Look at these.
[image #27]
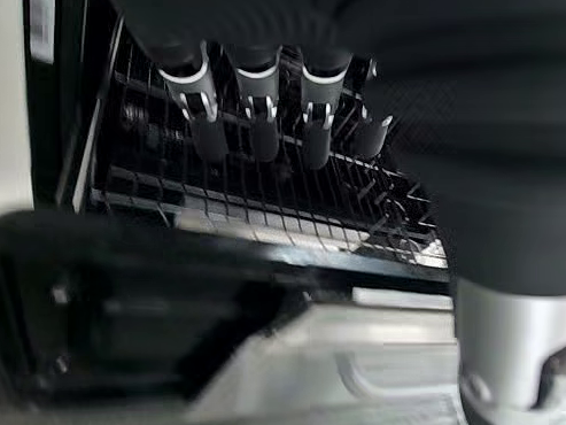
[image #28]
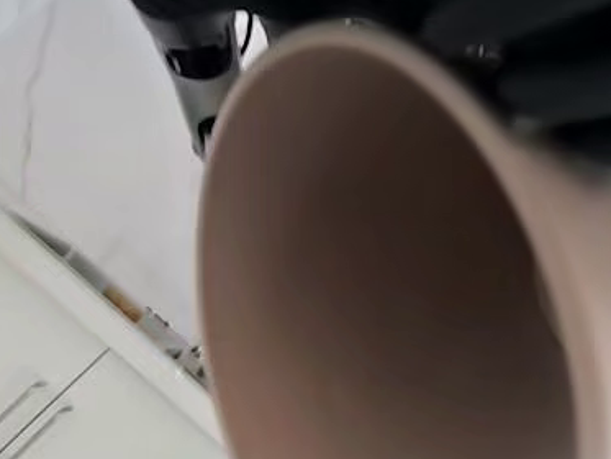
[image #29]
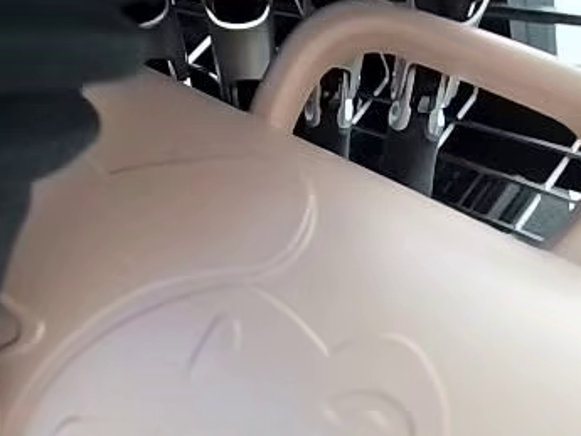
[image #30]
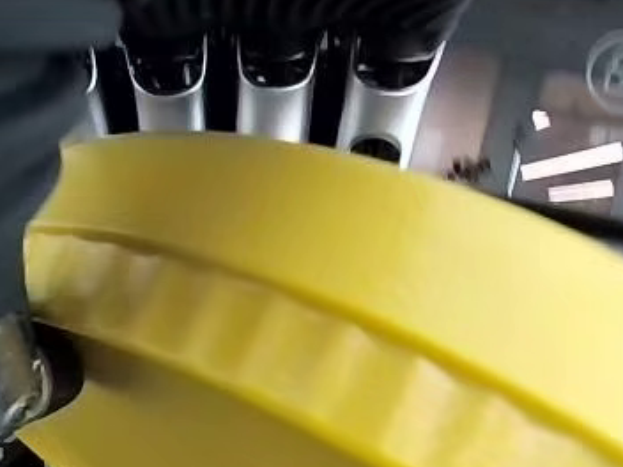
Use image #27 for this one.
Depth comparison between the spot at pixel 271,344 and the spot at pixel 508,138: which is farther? The spot at pixel 271,344 is farther.
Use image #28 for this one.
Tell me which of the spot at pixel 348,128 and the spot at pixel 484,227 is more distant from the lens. The spot at pixel 484,227, it's more distant.
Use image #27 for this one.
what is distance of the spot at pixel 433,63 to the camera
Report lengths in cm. Roughly 5.1 centimetres from the viewpoint.
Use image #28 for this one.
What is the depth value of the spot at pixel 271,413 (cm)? Somewhere near 11.7 centimetres.
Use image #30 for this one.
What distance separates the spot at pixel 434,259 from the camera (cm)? Depth: 8.5 centimetres.
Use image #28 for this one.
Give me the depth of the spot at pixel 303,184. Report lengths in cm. About 11.9 centimetres from the camera.
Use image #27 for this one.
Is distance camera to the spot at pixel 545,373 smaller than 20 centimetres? Yes
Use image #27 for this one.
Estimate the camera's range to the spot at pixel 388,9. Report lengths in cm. It's about 5.1 centimetres away.
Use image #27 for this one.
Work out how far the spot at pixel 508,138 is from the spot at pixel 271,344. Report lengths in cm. Just about 17.3 centimetres.
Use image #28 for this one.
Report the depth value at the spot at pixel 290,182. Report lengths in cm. The camera is 11.7 centimetres from the spot at pixel 290,182.
